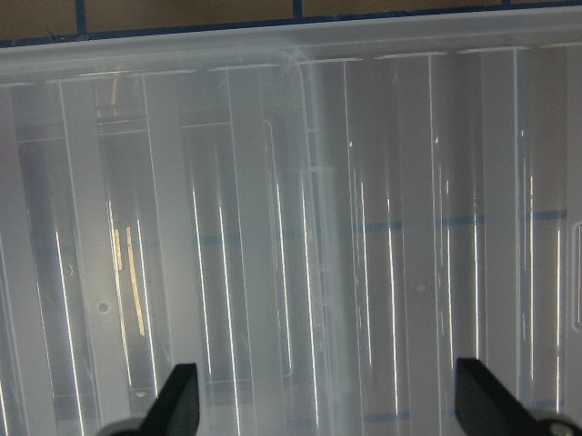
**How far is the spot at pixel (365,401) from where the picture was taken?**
Maybe 525 millimetres.

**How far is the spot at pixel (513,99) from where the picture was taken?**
Maybe 488 millimetres.

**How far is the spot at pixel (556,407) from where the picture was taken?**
Maybe 530 millimetres.

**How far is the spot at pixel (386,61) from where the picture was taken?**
Maybe 482 millimetres.

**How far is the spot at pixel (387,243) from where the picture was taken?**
Maybe 505 millimetres.

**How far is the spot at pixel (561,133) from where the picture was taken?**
Maybe 494 millimetres.

